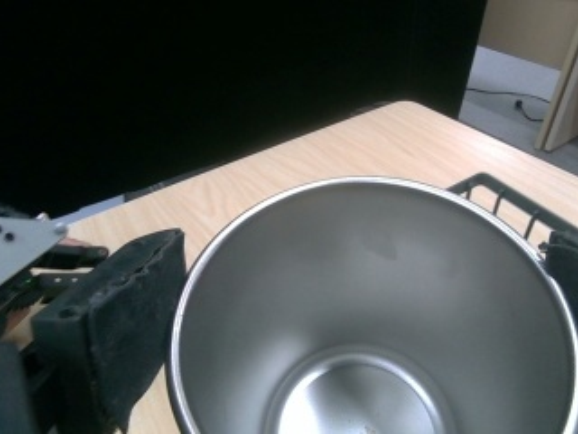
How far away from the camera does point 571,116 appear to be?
4.777ft

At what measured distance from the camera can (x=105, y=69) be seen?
0.762m

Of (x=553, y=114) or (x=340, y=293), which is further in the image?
(x=553, y=114)

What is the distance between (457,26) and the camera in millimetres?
1198

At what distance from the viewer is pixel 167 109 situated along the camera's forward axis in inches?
34.46

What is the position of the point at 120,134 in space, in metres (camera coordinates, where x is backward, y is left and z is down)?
(-0.848, 0.348, -0.171)

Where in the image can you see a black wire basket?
[504, 198]

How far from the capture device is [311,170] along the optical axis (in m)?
0.467

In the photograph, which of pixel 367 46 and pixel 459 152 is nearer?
pixel 459 152

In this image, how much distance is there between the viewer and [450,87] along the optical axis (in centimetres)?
134.5

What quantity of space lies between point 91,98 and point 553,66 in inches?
61.51

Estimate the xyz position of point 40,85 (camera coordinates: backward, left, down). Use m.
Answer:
(-0.720, 0.429, -0.228)

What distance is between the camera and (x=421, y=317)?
101mm

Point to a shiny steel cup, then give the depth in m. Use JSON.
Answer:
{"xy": [374, 270], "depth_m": 0.104}

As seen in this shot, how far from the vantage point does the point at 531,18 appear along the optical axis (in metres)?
1.398

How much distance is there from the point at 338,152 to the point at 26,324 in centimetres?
35.8

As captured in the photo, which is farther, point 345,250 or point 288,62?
point 288,62

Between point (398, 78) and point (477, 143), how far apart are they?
0.833 meters

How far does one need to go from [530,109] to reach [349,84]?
1.216m
